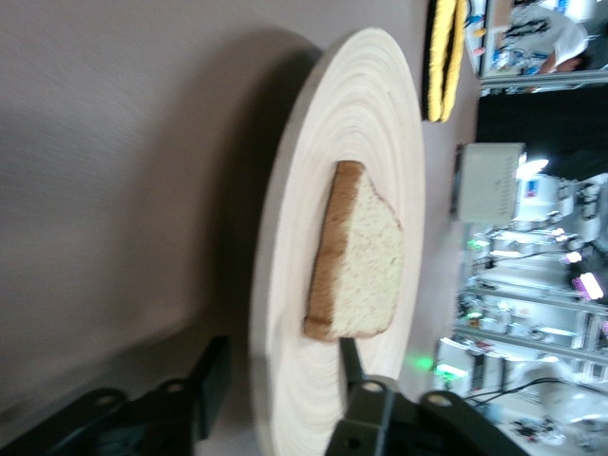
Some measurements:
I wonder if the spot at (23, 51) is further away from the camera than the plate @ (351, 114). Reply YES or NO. NO.
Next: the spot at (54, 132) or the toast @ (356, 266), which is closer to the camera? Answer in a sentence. I'd say the spot at (54, 132).
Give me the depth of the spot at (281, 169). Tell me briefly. Somewhere near 144mm.
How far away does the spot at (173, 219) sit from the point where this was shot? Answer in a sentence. I'd estimate 146mm.
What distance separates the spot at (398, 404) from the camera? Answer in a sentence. It's about 114mm away.
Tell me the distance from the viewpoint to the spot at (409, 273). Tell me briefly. Somewhere near 414mm.
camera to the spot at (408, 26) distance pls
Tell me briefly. Depth: 450mm.
